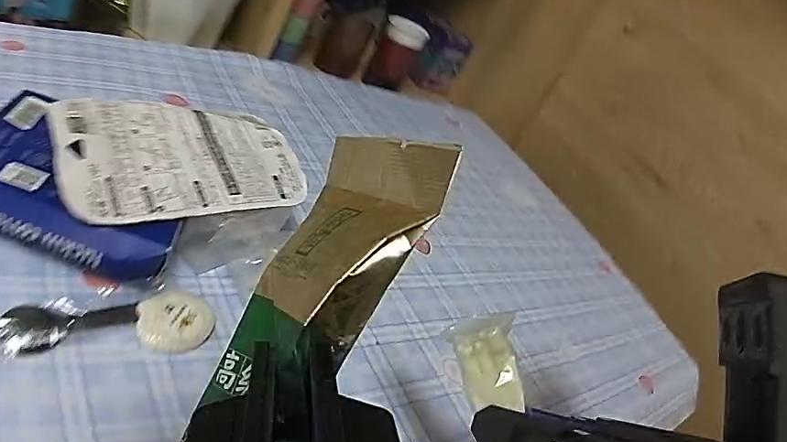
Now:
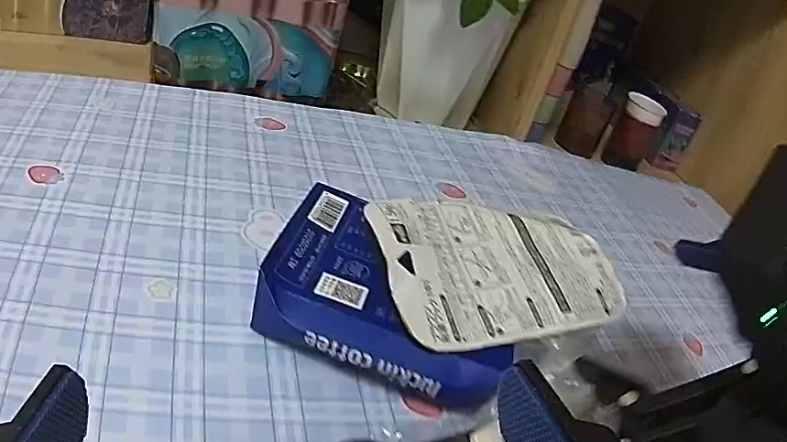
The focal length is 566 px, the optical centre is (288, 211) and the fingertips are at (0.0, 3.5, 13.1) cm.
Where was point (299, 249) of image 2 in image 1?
out of view
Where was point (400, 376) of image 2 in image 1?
[65, 248]
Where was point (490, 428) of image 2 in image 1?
[156, 299]
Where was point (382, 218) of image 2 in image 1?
[62, 112]
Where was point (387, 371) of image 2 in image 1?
[55, 245]
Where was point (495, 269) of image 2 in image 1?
[167, 156]
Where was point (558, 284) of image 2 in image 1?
[231, 170]
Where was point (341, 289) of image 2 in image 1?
[22, 175]
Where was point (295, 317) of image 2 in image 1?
out of view
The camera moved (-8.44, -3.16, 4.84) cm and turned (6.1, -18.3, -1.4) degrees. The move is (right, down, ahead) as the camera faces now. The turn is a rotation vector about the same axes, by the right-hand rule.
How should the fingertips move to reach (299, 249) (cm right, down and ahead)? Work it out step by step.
In image 1: out of view, so can't triangulate
Depth ≈ 32.8 cm
Right of the camera = (x - centre x) * depth / focal length = (299 - 288) * 32.8 / 566 = 0.6 cm
Down from the camera = (y - centre y) * depth / focal length = (249 - 211) * 32.8 / 566 = 2.2 cm
From the fingertips = (right, down, depth) - fingertips = (0.6, 2.2, 32.8) - (0.0, 3.5, 13.1) = (0.6, -1.3, 19.7) cm
Between the fingers? no
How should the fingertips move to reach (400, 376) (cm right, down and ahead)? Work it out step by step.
In image 1: (65, 248)
Lens distortion: too large to triangulate
Depth ≈ 27.9 cm
Right of the camera ≈ 5.8 cm
Down from the camera ≈ 8.6 cm
From the fingertips = (right, down, depth) - fingertips = (5.8, 8.6, 27.9) - (0.0, 3.5, 13.1) = (5.8, 5.1, 14.8) cm
Between the fingers? no
